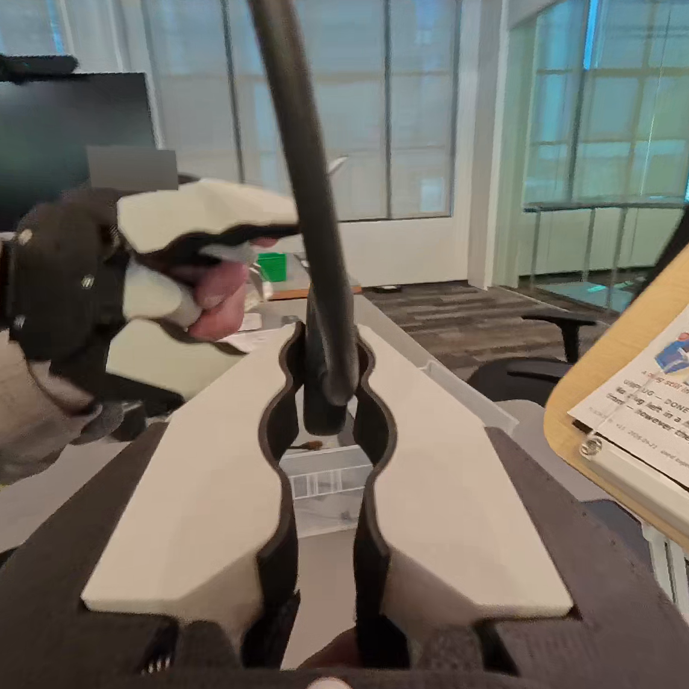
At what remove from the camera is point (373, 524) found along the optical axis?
2.85 inches

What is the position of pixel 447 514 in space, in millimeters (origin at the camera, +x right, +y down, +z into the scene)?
(16, 27, 75)

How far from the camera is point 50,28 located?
4244 mm

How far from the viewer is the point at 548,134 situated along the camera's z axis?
523.9 cm

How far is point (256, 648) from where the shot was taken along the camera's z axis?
331mm

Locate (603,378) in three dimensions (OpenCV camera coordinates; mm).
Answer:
(172, 26, 331)

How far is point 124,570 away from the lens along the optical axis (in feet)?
0.21

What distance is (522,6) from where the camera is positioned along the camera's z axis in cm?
458.3

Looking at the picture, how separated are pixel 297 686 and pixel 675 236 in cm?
174.3

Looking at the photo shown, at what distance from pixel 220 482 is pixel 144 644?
0.089ft

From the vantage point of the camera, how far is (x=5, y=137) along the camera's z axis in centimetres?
325.1

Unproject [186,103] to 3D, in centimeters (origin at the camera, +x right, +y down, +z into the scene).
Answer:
(-151.9, -223.9, 472.9)

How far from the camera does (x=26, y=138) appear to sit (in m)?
3.27

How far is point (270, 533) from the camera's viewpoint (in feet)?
0.23
